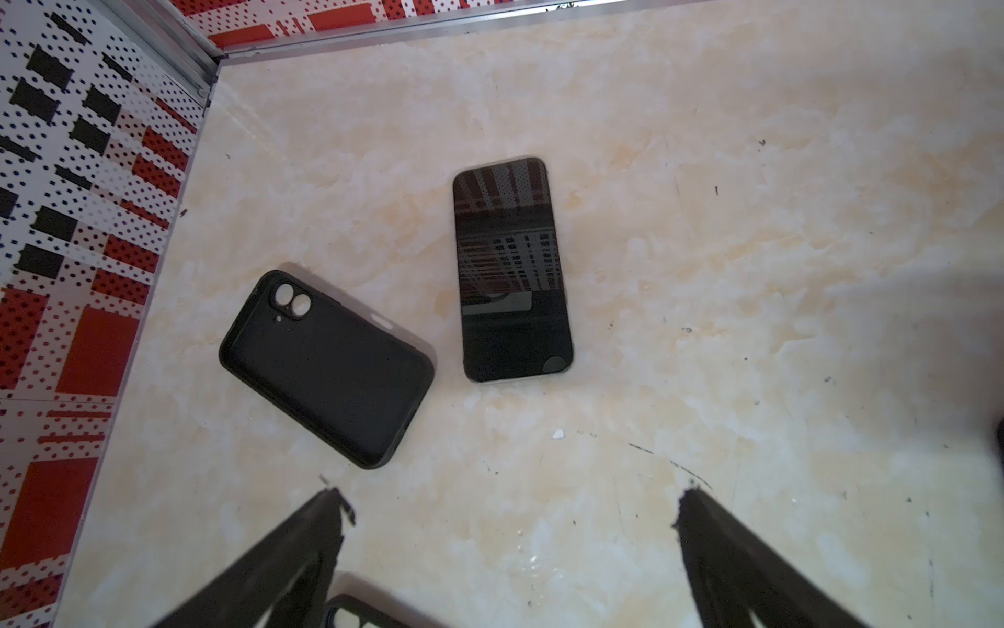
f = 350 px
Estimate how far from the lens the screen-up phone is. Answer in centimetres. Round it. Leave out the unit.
24

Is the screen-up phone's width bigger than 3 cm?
yes

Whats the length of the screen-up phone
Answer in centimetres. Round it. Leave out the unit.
14

